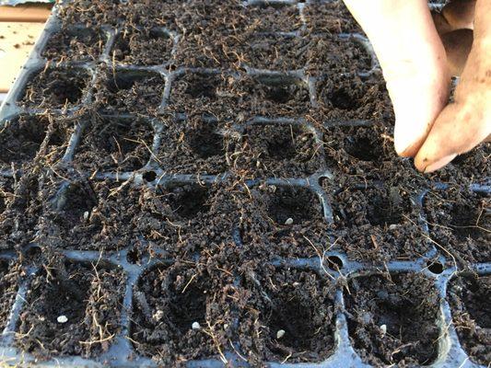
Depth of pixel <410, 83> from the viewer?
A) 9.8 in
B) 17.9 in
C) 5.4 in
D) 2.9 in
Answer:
A) 9.8 in
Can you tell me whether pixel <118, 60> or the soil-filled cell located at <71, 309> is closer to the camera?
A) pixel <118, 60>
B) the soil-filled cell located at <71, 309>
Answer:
B) the soil-filled cell located at <71, 309>
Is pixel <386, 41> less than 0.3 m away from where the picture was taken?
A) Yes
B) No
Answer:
A) Yes
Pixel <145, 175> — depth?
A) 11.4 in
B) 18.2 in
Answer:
A) 11.4 in
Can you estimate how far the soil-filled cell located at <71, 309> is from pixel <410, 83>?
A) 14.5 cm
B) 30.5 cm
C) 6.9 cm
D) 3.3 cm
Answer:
A) 14.5 cm
